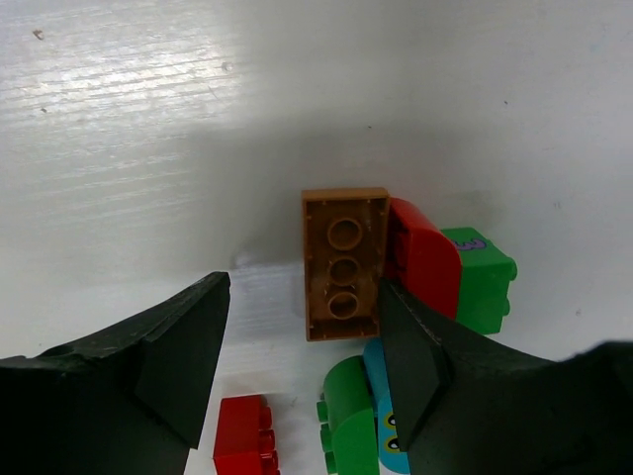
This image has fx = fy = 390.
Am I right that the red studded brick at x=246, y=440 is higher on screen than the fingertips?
No
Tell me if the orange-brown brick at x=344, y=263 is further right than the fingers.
Yes
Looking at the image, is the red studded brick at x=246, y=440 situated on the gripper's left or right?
left
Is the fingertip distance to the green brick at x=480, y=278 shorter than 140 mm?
Yes
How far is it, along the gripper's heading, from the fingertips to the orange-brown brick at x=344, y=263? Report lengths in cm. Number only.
0.8
